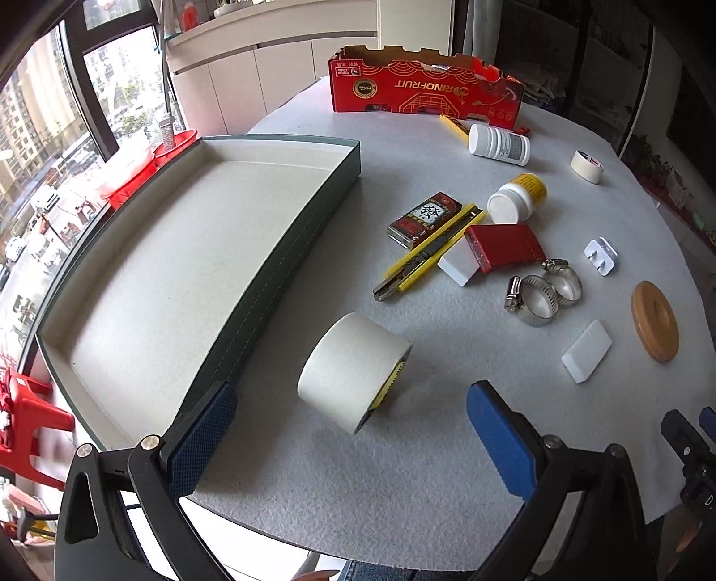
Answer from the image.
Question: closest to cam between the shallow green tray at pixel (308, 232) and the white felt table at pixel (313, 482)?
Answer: the white felt table

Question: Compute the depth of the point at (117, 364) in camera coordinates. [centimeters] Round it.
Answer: 14 cm

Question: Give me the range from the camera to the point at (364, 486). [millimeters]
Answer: 115 mm

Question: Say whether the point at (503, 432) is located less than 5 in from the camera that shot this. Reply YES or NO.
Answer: YES

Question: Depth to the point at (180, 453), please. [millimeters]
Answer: 62 mm

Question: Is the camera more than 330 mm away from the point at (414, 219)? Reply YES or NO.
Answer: NO

